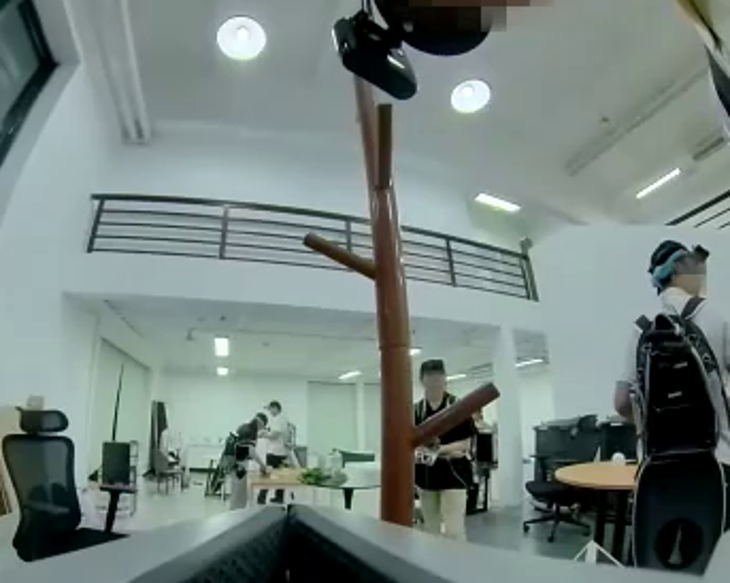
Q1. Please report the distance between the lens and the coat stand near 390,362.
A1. It's roughly 0.308 m from the lens.

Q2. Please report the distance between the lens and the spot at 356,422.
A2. It's roughly 7.148 m from the lens.

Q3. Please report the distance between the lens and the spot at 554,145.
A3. It's roughly 5.611 m from the lens.

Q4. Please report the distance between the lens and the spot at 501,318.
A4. It's roughly 4.659 m from the lens.

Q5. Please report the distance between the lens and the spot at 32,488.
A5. It's roughly 0.885 m from the lens.

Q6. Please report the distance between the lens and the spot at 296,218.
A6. It's roughly 4.140 m from the lens.

